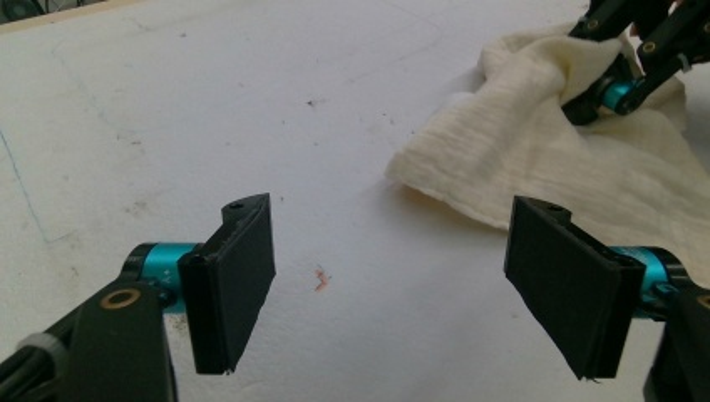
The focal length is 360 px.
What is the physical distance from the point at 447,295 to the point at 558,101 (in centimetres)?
12.7

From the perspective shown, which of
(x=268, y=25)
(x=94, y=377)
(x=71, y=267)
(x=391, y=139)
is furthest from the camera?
(x=268, y=25)

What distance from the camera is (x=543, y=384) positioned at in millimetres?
143

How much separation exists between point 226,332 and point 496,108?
0.17 m

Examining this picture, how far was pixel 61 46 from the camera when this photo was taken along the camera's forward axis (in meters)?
0.30

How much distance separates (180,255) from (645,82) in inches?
8.93

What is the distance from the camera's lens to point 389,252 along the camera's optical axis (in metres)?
0.18

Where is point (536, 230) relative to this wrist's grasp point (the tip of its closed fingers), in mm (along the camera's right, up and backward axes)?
(36, 0, 22)

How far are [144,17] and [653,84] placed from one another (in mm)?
401

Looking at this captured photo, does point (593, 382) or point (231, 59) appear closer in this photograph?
point (593, 382)

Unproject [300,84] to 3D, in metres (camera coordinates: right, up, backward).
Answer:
(-0.041, 0.088, -0.273)

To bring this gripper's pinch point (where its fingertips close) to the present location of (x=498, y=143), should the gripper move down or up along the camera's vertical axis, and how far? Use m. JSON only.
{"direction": "up", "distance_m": 0.038}

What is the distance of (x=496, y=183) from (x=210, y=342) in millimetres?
161

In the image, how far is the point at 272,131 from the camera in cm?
23.6

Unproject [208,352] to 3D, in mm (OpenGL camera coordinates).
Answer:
(-30, -31, -73)

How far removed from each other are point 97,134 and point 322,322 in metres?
0.19

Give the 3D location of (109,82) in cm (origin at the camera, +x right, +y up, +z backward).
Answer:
(-18.2, 8.8, -26.8)

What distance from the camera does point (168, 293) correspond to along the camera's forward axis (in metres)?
0.07

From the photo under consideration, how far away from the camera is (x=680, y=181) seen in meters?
0.19

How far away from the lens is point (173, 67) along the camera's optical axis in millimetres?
284

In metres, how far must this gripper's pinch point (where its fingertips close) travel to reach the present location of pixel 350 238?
0.07

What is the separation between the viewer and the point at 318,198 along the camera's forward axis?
201 mm

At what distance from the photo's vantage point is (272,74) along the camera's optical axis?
0.921 ft

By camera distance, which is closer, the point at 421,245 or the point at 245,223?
the point at 245,223

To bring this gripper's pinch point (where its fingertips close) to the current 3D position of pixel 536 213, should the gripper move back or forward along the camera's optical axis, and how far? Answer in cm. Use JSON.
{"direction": "back", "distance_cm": 2.1}

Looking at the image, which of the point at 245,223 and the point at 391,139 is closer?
the point at 245,223

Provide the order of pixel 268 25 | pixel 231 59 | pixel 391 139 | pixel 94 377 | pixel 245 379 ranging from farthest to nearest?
pixel 268 25
pixel 231 59
pixel 391 139
pixel 245 379
pixel 94 377
